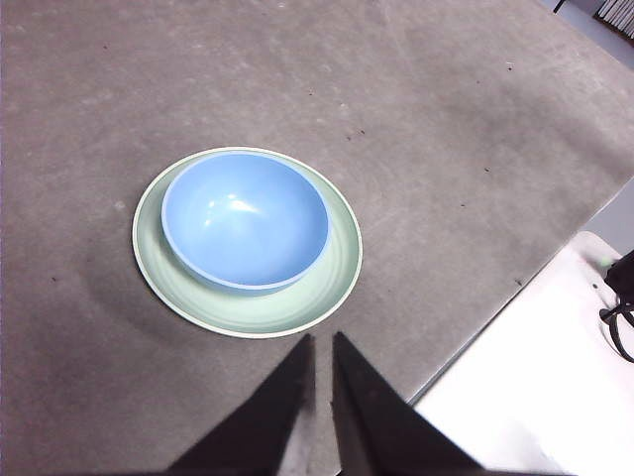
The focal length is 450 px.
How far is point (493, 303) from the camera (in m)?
0.454
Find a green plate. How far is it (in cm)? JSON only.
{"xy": [287, 311], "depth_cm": 38.5}
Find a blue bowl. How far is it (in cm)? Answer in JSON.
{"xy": [245, 218], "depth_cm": 42.4}
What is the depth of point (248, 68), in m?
0.557
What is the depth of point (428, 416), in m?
0.376
